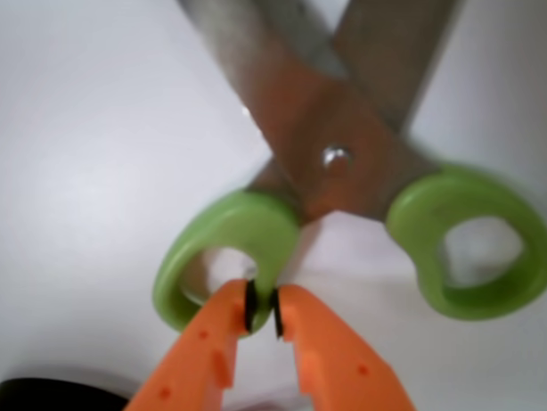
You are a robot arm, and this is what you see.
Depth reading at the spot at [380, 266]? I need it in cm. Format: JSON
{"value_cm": 7.1}
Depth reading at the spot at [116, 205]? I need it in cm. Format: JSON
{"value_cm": 6.3}
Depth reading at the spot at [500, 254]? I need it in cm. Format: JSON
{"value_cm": 7.0}
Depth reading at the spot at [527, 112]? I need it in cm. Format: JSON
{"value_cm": 5.3}
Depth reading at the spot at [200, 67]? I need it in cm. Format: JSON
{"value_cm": 4.9}
